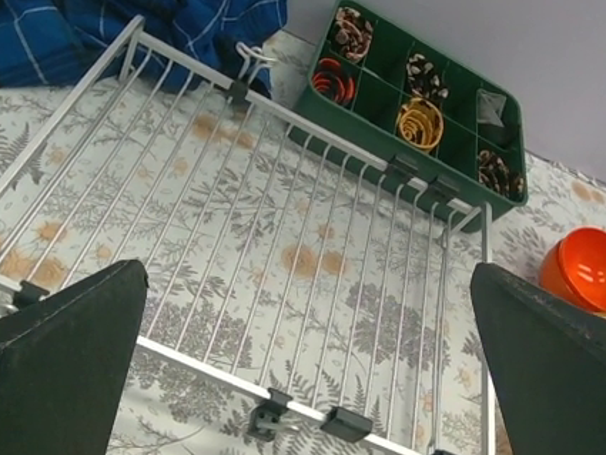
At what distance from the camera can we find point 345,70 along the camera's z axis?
68.4 centimetres

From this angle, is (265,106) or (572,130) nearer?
(265,106)

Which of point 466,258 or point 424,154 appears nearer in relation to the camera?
point 424,154

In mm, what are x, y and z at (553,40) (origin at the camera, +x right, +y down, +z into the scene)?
(358, -266, 777)

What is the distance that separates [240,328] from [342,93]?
32.1cm

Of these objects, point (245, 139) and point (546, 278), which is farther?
point (546, 278)

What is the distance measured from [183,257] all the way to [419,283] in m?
0.271

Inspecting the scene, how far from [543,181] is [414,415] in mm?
504

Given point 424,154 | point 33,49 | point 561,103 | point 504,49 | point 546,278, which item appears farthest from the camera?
point 561,103

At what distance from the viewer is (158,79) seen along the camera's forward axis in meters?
0.608

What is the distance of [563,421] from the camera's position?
0.096 metres

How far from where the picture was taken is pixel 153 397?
1.448 ft

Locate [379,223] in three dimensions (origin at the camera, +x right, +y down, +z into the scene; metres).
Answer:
(0.091, -0.005, 0.657)

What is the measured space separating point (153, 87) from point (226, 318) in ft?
0.914

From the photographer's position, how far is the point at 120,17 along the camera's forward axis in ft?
1.920

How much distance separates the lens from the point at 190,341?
0.479 meters

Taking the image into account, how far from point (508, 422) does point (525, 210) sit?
0.740m

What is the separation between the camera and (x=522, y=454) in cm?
11.6

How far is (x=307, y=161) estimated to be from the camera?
660 mm

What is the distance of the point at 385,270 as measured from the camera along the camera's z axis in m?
0.621

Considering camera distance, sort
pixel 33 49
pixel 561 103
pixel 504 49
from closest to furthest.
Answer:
pixel 33 49 → pixel 504 49 → pixel 561 103

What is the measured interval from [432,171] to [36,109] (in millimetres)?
422

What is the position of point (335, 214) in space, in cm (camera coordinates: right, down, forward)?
(3.7, -1.5, 63.3)
